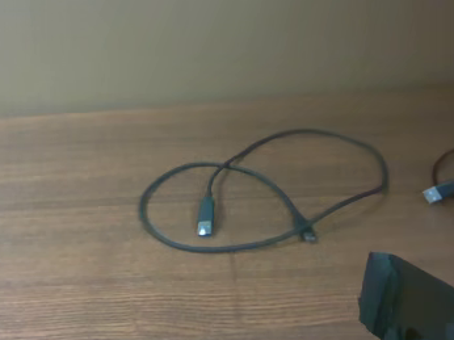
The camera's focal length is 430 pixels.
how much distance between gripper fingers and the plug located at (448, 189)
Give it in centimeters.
Approx. 39.9 centimetres.

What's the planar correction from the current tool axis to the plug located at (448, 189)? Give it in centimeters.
Right: 26.0 centimetres, down: 15.4 centimetres.

